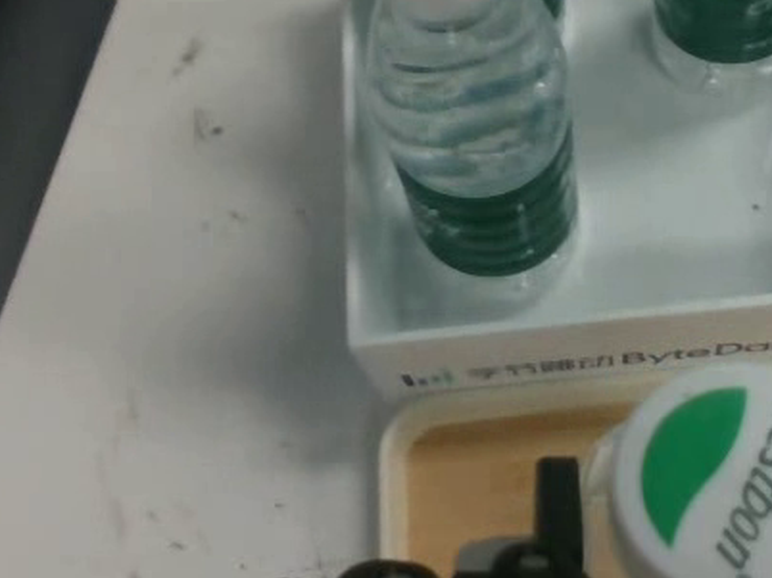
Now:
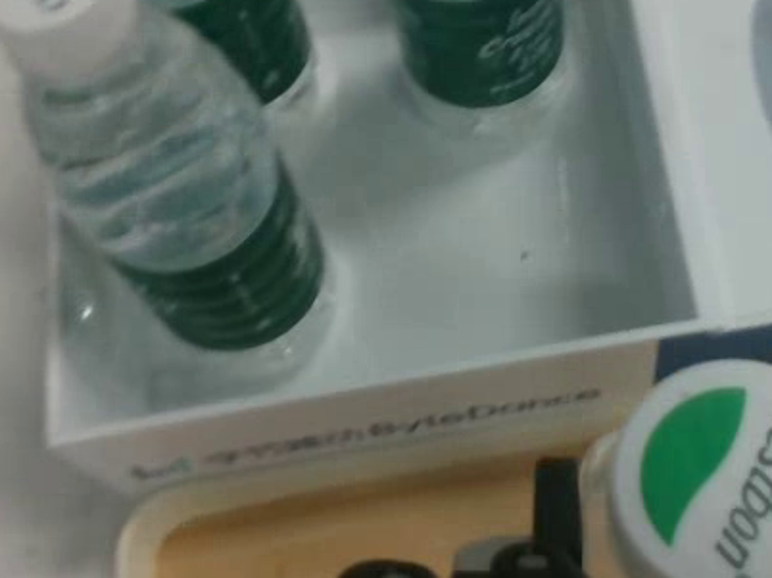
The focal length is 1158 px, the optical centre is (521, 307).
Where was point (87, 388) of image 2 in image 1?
[370, 300]
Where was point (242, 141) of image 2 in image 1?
[552, 82]
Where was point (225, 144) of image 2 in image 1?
[541, 85]
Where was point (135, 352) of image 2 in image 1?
[392, 272]
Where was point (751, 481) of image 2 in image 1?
moved
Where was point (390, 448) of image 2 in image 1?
[630, 378]
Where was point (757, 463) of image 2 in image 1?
moved
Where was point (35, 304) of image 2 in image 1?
[293, 221]
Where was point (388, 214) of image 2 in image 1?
[624, 159]
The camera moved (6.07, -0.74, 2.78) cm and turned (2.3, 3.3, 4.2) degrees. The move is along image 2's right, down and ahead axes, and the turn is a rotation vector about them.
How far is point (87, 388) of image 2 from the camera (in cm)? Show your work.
In image 1: (370, 300)
Lens distortion: small
With the camera's turn undone = (370, 300) rotated by (-2.3, -3.3, -4.2) degrees = (303, 360)
Parallax in x = 303 − 87 = 216 px
Pixels from centre = 303 − 521 = -218 px
Depth = (focal length × move right − pixels from centre × move ahead) ÷ parallax = (1158 × 6.07 − (-218) × 2.78) ÷ 216 = (7029.06 − (-606.04)) ÷ 216 = 7635.1 ÷ 216 = 35.3 cm
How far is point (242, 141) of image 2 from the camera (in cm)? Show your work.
In image 1: (552, 82)
Lens distortion: small
With the camera's turn undone = (552, 82) rotated by (-2.3, -3.3, -4.2) degrees = (471, 131)
Parallax in x = 471 − 242 = 229 px
Pixels from centre = 471 − 521 = -50 px
Depth = (focal length × move right − pixels from centre × move ahead) ÷ parallax = (1158 × 6.07 − (-50) × 2.78) ÷ 229 = (7029.06 − (-139)) ÷ 229 = 7168.06 ÷ 229 = 31.3 cm
